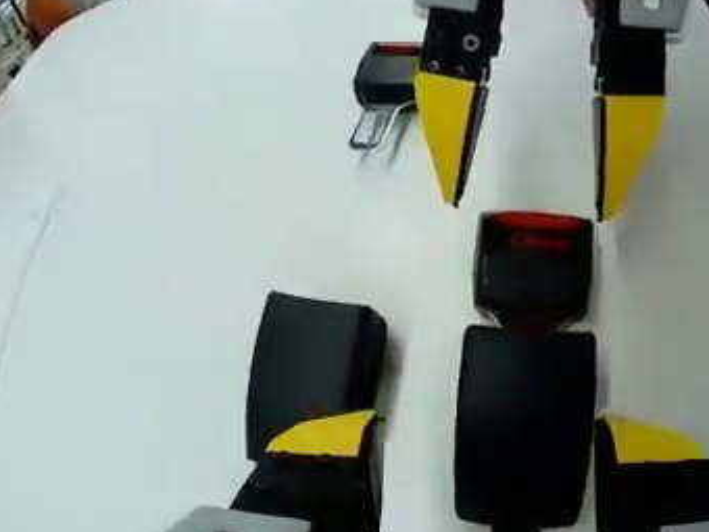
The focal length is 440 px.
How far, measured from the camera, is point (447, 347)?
0.622ft

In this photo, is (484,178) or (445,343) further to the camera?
(484,178)

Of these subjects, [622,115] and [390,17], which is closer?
[622,115]

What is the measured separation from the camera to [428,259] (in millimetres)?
211

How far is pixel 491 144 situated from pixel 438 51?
106 millimetres

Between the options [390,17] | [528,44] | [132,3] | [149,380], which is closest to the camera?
[149,380]

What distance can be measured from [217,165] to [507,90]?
0.198 m

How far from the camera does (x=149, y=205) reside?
0.294 meters

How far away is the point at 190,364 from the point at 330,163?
0.140 meters

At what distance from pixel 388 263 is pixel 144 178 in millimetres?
213

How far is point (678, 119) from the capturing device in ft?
0.661

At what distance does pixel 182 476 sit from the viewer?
19.9 centimetres

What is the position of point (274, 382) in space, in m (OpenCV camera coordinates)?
(-0.034, 0.047, 0.176)

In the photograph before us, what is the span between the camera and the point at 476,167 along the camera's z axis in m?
0.228

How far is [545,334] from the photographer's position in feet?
0.483

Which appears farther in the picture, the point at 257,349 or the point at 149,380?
the point at 149,380

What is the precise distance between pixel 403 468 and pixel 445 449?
0.76 inches

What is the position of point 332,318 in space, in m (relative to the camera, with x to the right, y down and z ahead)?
(-0.009, 0.021, 0.179)

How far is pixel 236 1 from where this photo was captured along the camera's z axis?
43.3cm

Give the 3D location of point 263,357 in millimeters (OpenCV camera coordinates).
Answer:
(-39, 38, 182)

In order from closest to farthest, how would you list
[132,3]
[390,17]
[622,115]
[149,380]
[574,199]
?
[622,115] → [574,199] → [149,380] → [390,17] → [132,3]

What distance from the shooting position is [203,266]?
0.826ft

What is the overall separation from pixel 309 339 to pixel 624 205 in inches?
6.48
